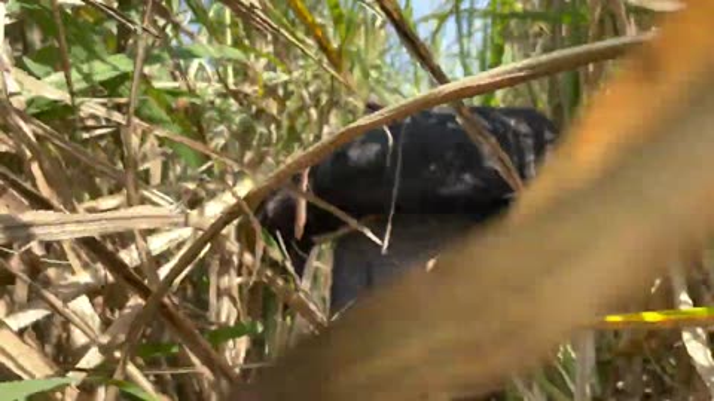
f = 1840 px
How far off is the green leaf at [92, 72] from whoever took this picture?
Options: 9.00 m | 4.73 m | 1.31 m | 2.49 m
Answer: 2.49 m
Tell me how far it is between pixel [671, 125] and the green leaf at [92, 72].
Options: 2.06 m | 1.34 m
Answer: 1.34 m
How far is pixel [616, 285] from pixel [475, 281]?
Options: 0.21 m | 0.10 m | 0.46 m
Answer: 0.10 m
